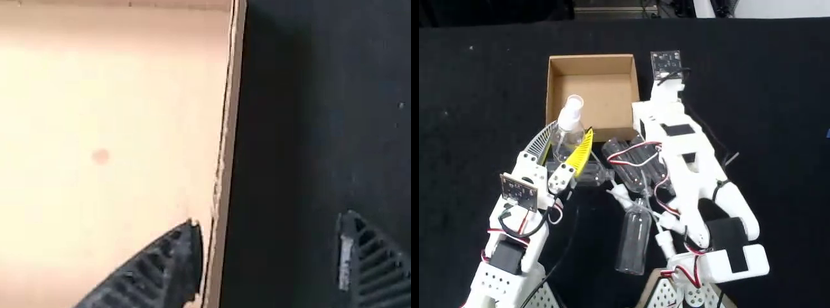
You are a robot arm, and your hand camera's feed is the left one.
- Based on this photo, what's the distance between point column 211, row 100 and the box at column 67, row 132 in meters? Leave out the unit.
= 0.06
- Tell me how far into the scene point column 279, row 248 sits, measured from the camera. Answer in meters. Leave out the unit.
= 0.18
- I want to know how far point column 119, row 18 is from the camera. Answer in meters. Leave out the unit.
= 0.22
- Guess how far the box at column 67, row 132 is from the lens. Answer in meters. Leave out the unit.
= 0.21
